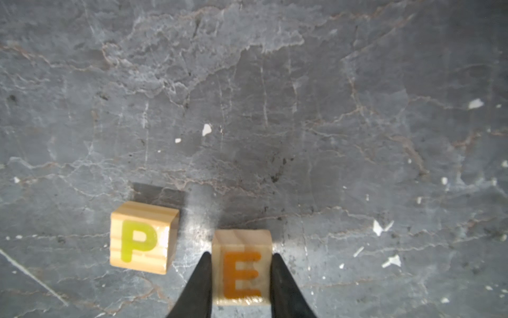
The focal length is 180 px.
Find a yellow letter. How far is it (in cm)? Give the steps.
Location: (131, 225)
Opposite edges: (121, 241), (157, 242)
Apparent span = √((157 − 121)² + (242 − 241)²) = 36 px
Physical span ≈ 1.8 cm
Depth = focal length × physical span / apparent span = 180 × 1.8 / 36 = 9.0 cm
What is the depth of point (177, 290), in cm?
11.4
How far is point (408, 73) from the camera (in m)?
0.09
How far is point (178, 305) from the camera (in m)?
0.06
